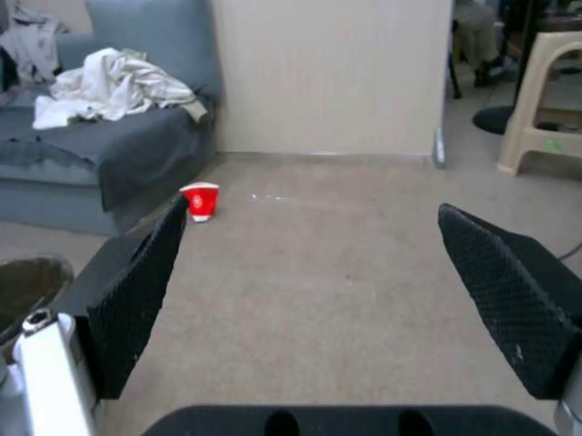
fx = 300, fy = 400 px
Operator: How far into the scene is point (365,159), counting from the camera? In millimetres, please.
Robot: 1491 mm
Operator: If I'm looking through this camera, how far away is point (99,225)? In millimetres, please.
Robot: 1114 mm
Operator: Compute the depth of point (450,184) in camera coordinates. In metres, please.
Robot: 1.210 m
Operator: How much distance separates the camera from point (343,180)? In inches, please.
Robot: 52.4 in
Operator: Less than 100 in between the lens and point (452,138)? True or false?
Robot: True
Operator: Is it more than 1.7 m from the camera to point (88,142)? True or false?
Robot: False
